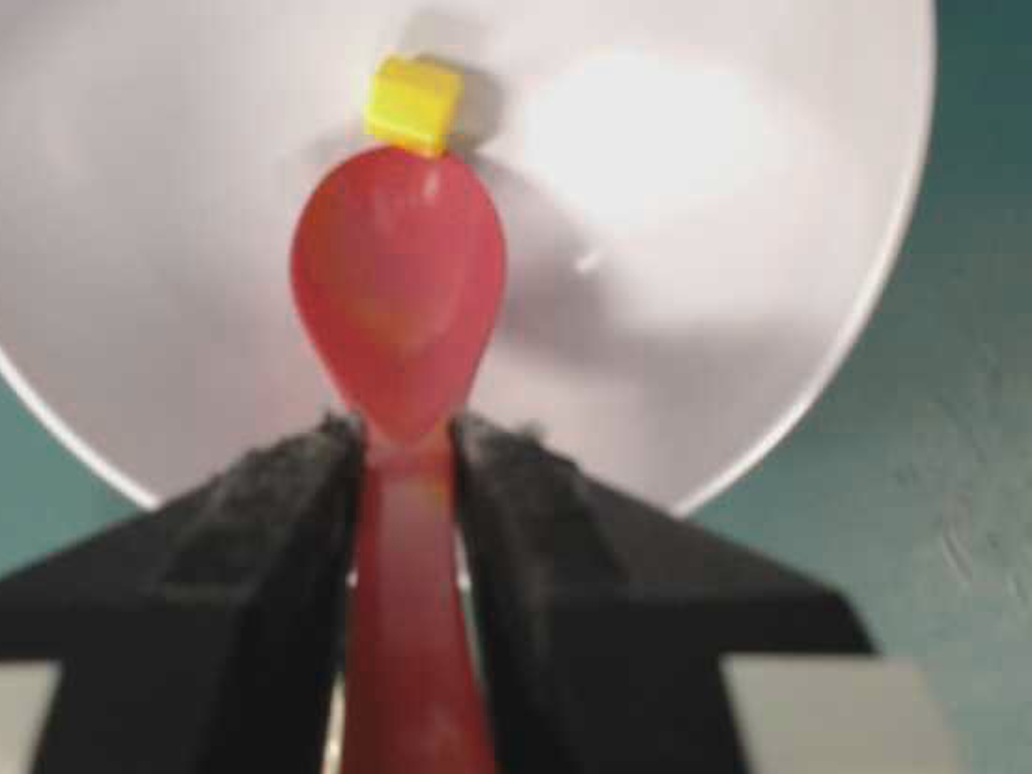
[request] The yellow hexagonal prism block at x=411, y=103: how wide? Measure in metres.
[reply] 0.016 metres
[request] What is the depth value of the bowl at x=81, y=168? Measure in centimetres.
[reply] 21.4 centimetres
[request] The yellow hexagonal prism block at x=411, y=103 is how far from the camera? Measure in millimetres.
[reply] 213 millimetres
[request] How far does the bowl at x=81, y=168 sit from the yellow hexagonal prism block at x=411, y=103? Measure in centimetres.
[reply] 5.9 centimetres
